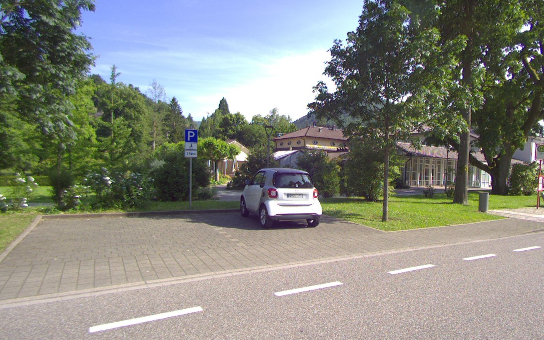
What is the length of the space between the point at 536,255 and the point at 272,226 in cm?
583

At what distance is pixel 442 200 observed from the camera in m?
15.6

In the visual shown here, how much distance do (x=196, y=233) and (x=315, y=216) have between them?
3.27m

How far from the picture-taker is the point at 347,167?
16.1m

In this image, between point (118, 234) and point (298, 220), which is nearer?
point (118, 234)

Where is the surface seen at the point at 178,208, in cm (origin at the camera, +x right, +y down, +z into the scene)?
(-292, 116, 1047)

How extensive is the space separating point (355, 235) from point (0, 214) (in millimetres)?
8824

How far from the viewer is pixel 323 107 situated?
35.2ft

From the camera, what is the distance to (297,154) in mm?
30185

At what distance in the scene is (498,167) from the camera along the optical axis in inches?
985

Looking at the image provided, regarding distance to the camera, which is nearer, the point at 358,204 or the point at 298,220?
the point at 298,220

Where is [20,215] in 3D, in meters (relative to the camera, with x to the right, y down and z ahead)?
(-6.34, 1.10, 8.66)

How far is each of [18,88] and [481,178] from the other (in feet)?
147

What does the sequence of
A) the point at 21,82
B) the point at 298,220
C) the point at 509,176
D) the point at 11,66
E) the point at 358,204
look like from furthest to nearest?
the point at 509,176 → the point at 358,204 → the point at 298,220 → the point at 21,82 → the point at 11,66

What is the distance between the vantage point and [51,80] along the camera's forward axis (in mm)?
5963

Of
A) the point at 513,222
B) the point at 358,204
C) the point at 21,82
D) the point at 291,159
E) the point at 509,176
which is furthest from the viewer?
the point at 291,159

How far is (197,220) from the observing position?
9.10 meters

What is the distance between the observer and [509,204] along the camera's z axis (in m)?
15.6

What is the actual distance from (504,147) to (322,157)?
16.6 meters

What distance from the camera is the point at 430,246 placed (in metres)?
7.11

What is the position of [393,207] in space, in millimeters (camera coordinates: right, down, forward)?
(4991, 1460, 13097)

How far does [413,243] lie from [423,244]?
210 millimetres

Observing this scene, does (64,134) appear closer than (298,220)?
Yes
